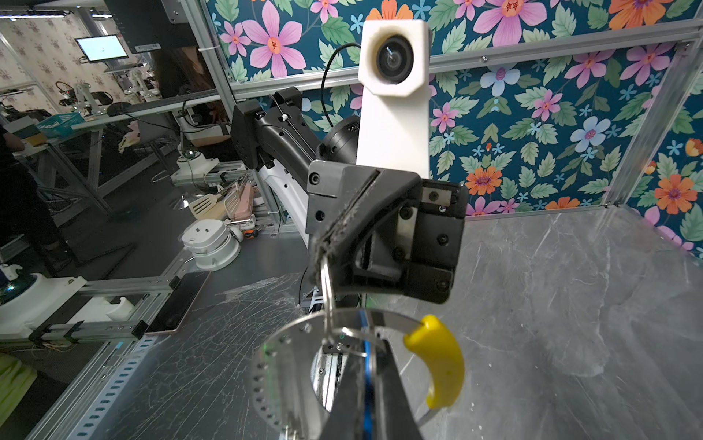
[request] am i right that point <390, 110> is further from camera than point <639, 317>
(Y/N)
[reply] N
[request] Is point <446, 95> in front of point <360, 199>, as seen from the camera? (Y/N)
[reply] N
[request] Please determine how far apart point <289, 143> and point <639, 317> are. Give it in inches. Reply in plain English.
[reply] 26.4 inches or so.
